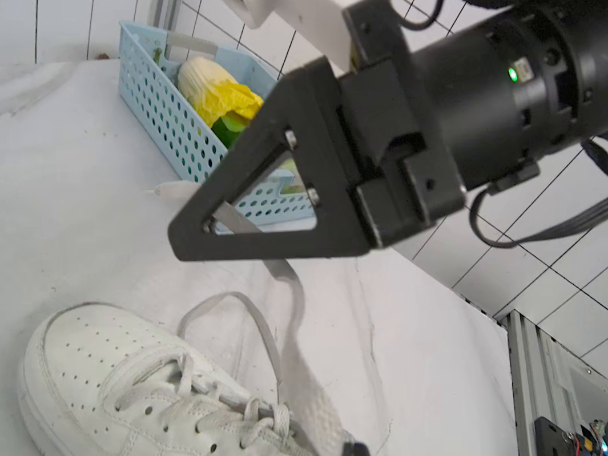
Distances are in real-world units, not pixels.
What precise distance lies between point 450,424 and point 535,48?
0.353 metres

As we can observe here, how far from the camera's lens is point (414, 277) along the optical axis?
528 millimetres

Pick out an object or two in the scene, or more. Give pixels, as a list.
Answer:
- flat greyish-white lace (310, 387)

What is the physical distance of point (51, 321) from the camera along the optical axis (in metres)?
0.220

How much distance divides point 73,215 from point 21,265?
0.065 metres

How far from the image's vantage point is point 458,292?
62.1 cm

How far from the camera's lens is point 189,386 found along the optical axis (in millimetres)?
205

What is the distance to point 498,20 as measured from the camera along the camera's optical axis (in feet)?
0.383

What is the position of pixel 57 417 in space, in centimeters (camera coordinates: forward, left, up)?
(19.3, 12.4, -9.0)

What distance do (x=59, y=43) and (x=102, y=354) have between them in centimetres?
46.6

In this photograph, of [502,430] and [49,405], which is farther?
[502,430]

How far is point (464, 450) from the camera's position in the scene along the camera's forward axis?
350 mm

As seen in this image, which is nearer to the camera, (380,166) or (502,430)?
(380,166)

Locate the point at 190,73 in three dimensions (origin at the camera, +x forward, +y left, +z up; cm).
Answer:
(51.4, 14.5, 18.5)

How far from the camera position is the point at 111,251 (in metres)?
0.329

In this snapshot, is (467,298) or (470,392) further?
(467,298)

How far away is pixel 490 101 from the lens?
11.0 cm

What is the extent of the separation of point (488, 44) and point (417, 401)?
335 mm
